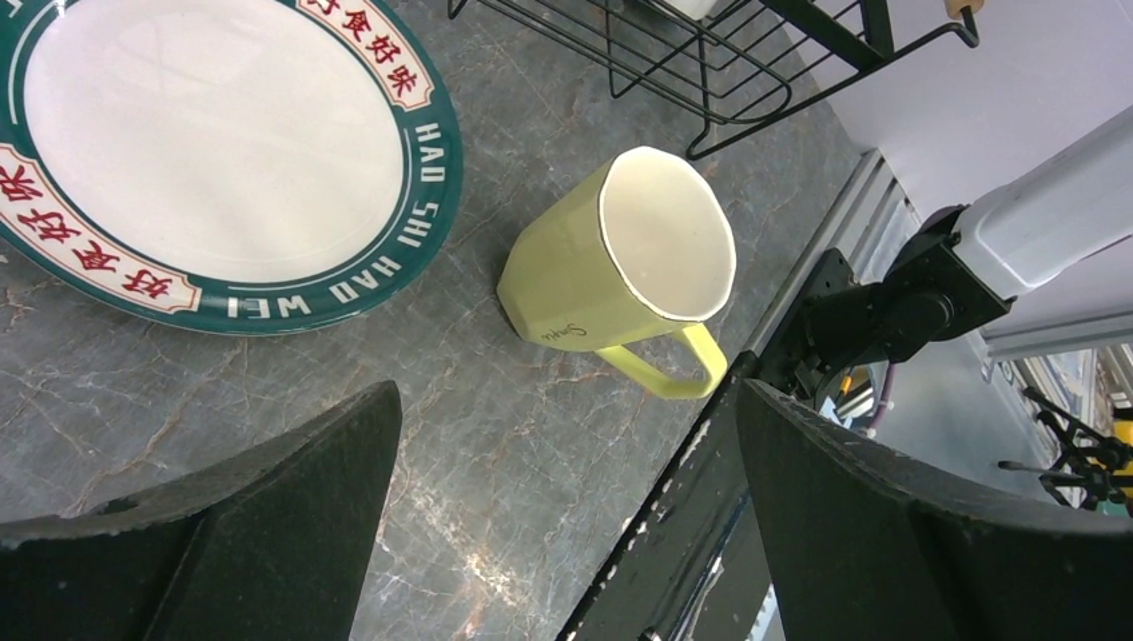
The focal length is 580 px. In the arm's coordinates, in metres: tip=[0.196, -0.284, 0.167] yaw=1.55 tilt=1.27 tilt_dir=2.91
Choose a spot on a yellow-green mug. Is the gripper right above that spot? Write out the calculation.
Yellow-green mug: at (619, 273)
Where the gripper would land: (388, 451)
Offset right in the image ≈ 0.053 m
Offset up in the image ≈ 0.062 m
Image right, in the arm's axes = (cos(yaw), sin(yaw)) = (cos(1.55), sin(1.55)) = (0.021, 1.000)
Image up, in the arm's axes = (-sin(yaw), cos(yaw)) = (-1.000, 0.021)
Move = offset right × image right + offset up × image up = 0.053 × (0.021, 1.000) + 0.062 × (-1.000, 0.021) = (-0.061, 0.054) m
Target = tip + move = (0.196, -0.284) + (-0.061, 0.054) = (0.135, -0.230) m
Length of the move = √((-0.061)² + 0.054²) = 0.081 m
Lined up (within 0.02 m)? 0.081 ≥ 0.02, so no
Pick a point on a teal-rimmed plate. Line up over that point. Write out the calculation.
Teal-rimmed plate: at (230, 134)
Where the gripper would land: (388, 451)
Offset right in the image ≈ -0.089 m
Offset up in the image ≈ 0.139 m
Image right, in the arm's axes = (cos(yaw), sin(yaw)) = (cos(1.55), sin(1.55)) = (0.021, 1.000)
Image up, in the arm's axes = (-sin(yaw), cos(yaw)) = (-1.000, 0.021)
Move = offset right × image right + offset up × image up = -0.089 × (0.021, 1.000) + 0.139 × (-1.000, 0.021) = (-0.141, -0.086) m
Target = tip + move = (0.196, -0.284) + (-0.141, -0.086) = (0.055, -0.370) m
Length of the move = √((-0.141)² + (-0.086)²) = 0.165 m
Lined up already (within 0.02 m)? 0.165 ≥ 0.02, so no
